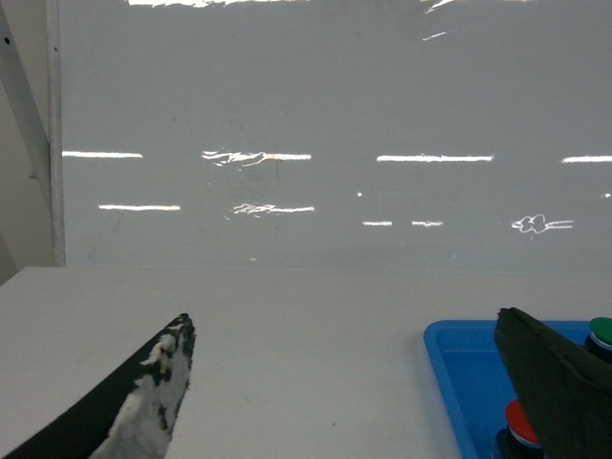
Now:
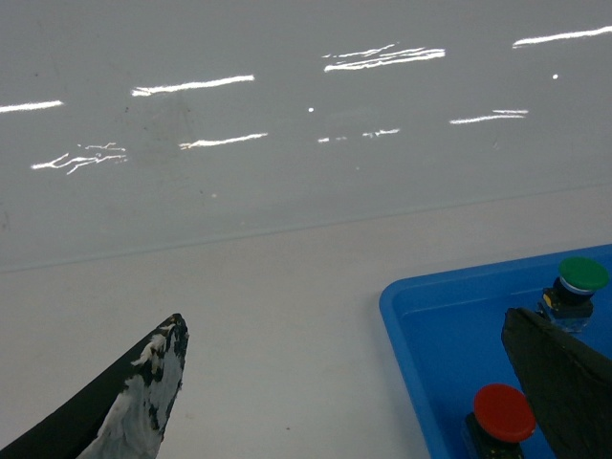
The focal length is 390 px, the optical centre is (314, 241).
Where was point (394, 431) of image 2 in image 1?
[429, 442]
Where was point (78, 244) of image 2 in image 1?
[169, 255]
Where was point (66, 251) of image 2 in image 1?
[157, 260]
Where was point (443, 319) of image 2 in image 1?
[479, 361]
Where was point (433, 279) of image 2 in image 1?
[473, 324]
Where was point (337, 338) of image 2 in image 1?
[382, 361]
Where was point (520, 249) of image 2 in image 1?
[555, 316]
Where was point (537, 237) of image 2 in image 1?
[572, 309]
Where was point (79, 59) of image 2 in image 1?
[209, 113]
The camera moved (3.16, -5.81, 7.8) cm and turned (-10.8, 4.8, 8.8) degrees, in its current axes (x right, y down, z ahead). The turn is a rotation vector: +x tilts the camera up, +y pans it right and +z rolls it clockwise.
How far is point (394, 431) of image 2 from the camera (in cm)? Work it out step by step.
Same point in image 1: (429, 442)
Lens distortion: small
Without the rotation = (429, 442) rotated by (10.8, -4.8, -8.8) degrees = (409, 338)
Parallax in y = 338 - 431 = -93 px
Pixels from centre = 338 - 241 = 97 px
Depth = (focal length · move down - pixels from centre · move ahead) / parallax = (390 · (-5.81) - 97 · 7.8) / (-93) = (-2265.9 - 756.6) / (-93) = -3022.5 / (-93) = 32.5 cm
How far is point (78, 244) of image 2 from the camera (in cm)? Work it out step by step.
Same point in image 1: (169, 255)
Lens distortion: small
Without the rotation = (169, 255) rotated by (10.8, -4.8, -8.8) degrees = (128, 206)
Parallax in x = 128 - 78 = 50 px
Pixels from centre = 128 - 314 = -186 px
Depth = (focal length · move right - pixels from centre · move ahead) / parallax = (390 · 3.16 - (-186) · 7.8) / 50 = (1232.4 - (-1450.8)) / 50 = 2683.2 / 50 = 53.7 cm
